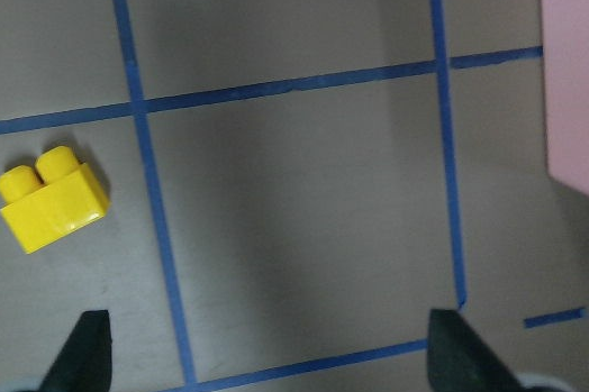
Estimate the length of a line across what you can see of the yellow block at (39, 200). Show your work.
Physical span ~ 7.2 cm
Edge pixels: (4, 219), (93, 174)
Span in the image = sqrt((93 - 4)**2 + (219 - 174)**2) = 100 px
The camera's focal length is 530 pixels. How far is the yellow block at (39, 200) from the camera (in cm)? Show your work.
Distance = focal length * physical span / span in the image = 530 * 7.2 / 100 = 38.2 cm
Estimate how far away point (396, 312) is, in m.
0.465
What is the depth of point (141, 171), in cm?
40.6
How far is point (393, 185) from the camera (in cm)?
43.2
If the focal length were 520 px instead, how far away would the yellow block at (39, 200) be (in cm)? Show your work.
Distance = focal length * physical span / span in the image = 520 * 7.2 / 100 = 37.4 cm
